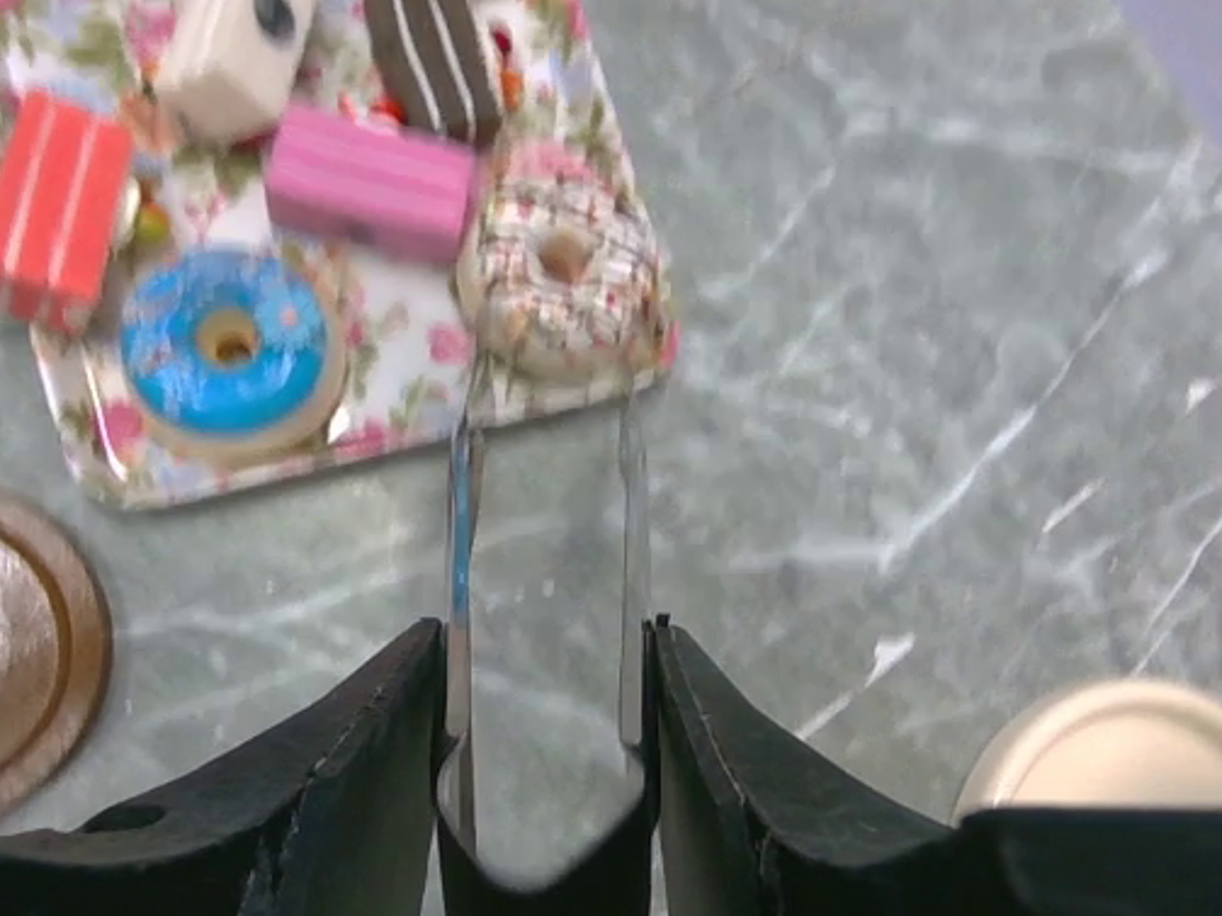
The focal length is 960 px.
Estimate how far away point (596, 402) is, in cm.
35.7
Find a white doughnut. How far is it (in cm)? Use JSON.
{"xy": [559, 256], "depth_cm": 32.8}
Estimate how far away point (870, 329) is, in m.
0.388
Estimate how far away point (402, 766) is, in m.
0.112
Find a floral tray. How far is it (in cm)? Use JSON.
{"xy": [86, 37], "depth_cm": 33.1}
